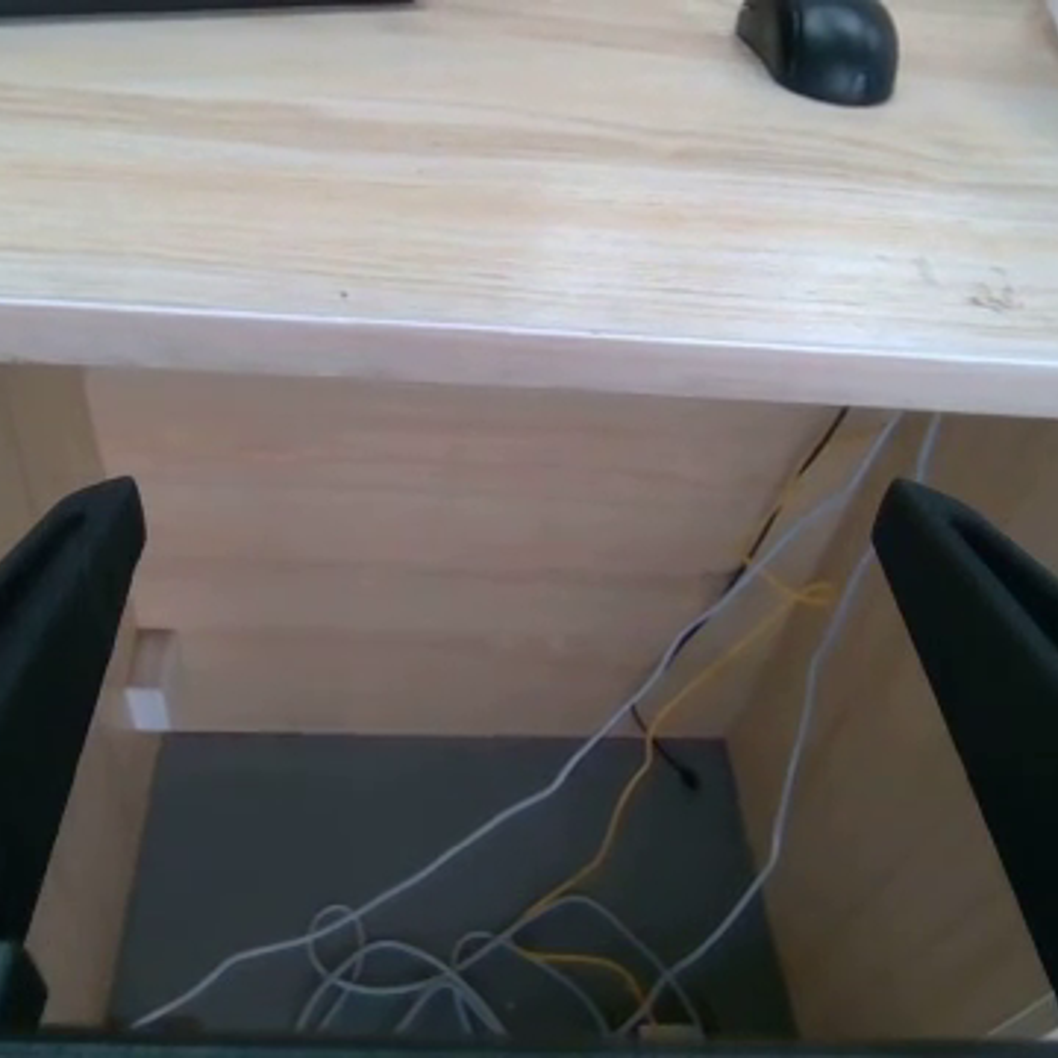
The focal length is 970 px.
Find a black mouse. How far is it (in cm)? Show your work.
Location: (818, 42)
Edges: (753, 54), (897, 54)
Size in the image = 897 − 753 = 144 px
Actual size ≈ 5.5 cm
Depth = focal length × actual size / size in the image = 970 × 5.5 / 144 = 37.0 cm
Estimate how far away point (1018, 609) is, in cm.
10.7
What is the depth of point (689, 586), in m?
1.034
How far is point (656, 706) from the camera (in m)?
1.185
